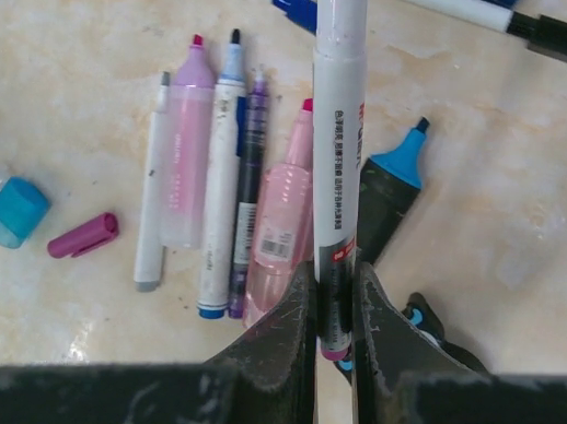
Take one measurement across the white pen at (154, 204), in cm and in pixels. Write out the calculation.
Physical size ≈ 11.1 cm
Endpoints: (146, 291), (167, 73)
Size in pixels = sqrt((167 - 146)^2 + (291 - 73)^2) = 219 px
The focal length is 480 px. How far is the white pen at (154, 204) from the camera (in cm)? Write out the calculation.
Depth = focal length * physical size / size in pixels = 480 * 11.1 / 219 = 24.3 cm
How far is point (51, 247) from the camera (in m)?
0.250
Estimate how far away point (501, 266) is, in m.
0.211
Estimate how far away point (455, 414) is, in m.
0.033
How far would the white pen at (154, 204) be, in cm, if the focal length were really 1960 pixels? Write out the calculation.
Depth = focal length * physical size / size in pixels = 1960 * 11.1 / 219 = 99.3 cm
